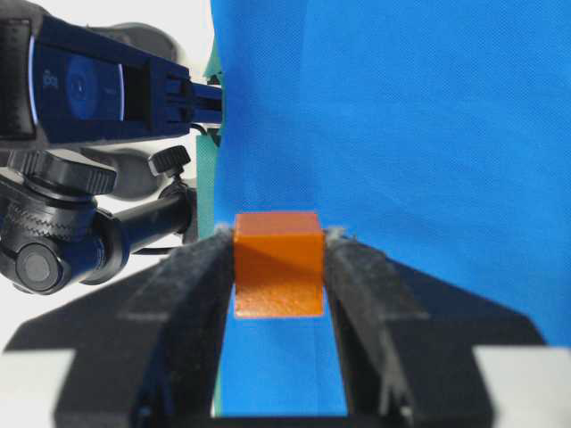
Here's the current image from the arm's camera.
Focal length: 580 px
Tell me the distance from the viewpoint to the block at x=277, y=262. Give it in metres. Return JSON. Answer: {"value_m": 0.155}
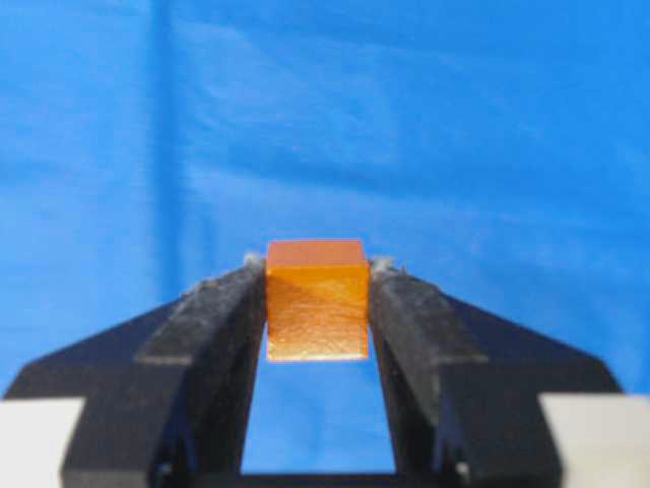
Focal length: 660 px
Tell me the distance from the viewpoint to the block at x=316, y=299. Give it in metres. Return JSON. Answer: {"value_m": 0.156}
